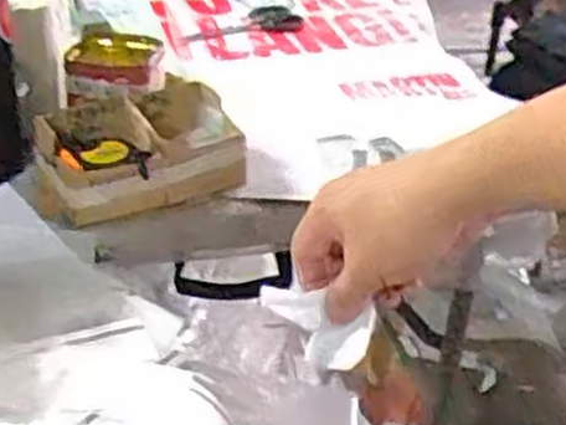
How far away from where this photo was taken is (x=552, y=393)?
1.715 meters

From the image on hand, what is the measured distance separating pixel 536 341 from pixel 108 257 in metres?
1.242

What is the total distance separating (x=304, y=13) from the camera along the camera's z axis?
4.068 ft

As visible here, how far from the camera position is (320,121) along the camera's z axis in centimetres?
97.1

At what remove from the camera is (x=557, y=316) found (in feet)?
6.243

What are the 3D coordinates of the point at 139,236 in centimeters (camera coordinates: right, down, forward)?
(-13.2, 2.2, 83.9)

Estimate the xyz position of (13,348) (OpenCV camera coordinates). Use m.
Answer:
(-0.214, 0.108, 0.714)

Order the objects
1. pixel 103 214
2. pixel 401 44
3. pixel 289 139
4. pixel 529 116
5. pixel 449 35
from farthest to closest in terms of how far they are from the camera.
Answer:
pixel 449 35, pixel 401 44, pixel 289 139, pixel 103 214, pixel 529 116

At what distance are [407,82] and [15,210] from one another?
51.5 centimetres

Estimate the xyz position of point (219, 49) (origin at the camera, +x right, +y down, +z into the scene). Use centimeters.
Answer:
(-8.0, -20.2, 114.7)

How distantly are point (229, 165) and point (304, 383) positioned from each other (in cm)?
36.2

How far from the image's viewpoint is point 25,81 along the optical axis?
36.31 inches

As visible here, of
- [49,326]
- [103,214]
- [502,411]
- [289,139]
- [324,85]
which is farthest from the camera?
[502,411]

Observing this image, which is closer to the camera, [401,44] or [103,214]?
[103,214]

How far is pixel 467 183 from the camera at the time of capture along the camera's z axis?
1.580 ft

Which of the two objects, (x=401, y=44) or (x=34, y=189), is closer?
(x=34, y=189)

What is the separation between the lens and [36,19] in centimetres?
88.2

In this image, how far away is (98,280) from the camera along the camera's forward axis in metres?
0.776

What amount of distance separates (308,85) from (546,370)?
938mm

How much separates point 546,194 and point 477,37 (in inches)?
96.53

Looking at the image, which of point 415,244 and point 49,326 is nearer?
point 415,244

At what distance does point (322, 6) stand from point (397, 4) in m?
0.104

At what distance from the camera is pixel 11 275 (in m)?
0.738
